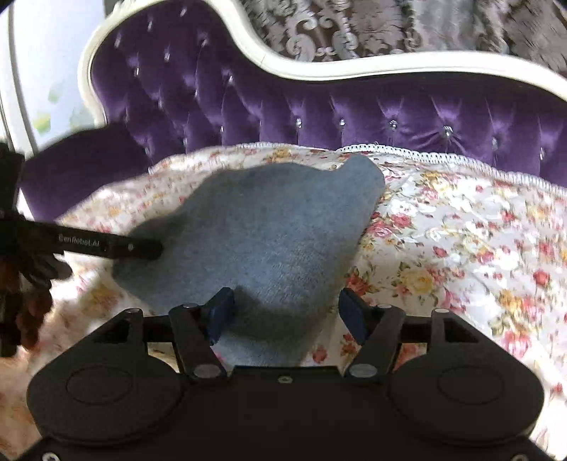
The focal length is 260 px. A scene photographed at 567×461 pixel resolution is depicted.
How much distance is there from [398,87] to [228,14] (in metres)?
0.40

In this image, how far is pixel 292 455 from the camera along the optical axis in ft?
0.11

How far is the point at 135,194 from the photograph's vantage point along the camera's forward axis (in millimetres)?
413

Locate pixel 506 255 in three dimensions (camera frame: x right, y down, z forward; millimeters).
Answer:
(200, 20, 178)

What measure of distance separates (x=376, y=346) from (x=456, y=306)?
131 mm

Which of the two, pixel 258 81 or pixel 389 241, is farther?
pixel 258 81

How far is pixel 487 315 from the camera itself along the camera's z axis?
139mm

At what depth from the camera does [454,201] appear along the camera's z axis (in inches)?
9.83

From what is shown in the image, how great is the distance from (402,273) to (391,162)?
0.22 m

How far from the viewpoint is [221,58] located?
1.533 feet

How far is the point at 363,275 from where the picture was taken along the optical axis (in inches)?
7.70

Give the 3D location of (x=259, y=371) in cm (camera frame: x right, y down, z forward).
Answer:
(-0.7, 3.5, 6.0)

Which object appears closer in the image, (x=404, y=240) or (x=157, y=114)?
(x=404, y=240)

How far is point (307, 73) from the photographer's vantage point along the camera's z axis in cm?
43.8

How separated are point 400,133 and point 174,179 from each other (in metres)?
0.40

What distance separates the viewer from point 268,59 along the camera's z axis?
1.512 feet

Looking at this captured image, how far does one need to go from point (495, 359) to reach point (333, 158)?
364 millimetres

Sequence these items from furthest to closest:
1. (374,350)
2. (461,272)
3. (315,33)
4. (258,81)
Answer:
(258,81), (315,33), (461,272), (374,350)

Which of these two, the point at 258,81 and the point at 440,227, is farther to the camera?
the point at 258,81

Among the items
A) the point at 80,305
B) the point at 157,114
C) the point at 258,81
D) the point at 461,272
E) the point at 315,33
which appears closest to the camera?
the point at 461,272

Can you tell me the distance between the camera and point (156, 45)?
447 mm

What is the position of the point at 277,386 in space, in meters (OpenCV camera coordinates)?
(-0.002, 0.036, 0.054)

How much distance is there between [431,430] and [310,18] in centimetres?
56.0
